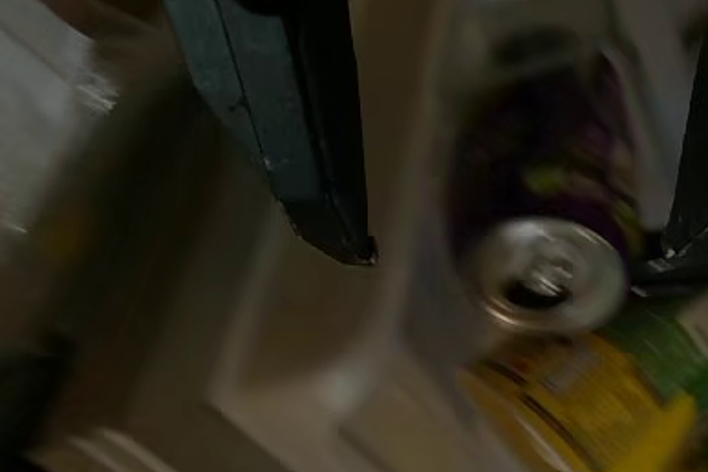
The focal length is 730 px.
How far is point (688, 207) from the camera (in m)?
0.10
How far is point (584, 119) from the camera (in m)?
0.23
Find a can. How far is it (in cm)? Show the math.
Location: (547, 231)
Opposite edges: (451, 186), (636, 177)
Apparent span = √((636 − 451)² + (186 − 177)²) = 185 px
Physical span ≈ 5.8 cm
Depth = focal length × physical span / apparent span = 730 × 5.8 / 185 = 22.9 cm
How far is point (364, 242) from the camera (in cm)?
10.0
